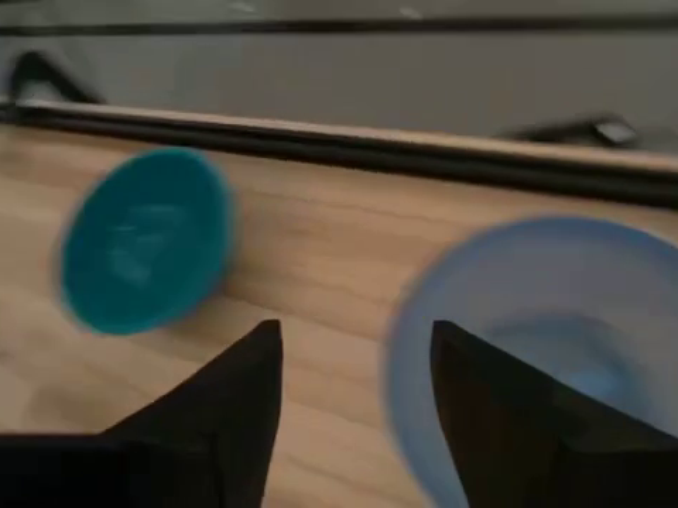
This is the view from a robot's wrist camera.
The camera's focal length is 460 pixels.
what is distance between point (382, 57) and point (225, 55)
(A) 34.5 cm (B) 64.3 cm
B
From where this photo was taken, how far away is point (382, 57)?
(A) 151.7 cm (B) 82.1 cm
A
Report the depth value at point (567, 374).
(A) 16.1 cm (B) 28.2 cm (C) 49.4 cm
B
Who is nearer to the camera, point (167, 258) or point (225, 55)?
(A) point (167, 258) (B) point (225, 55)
A
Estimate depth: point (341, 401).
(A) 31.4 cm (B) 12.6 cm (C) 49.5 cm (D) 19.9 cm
A
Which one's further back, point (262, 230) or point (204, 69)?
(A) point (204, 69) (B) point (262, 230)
A
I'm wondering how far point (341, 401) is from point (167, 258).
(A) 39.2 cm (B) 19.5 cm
B
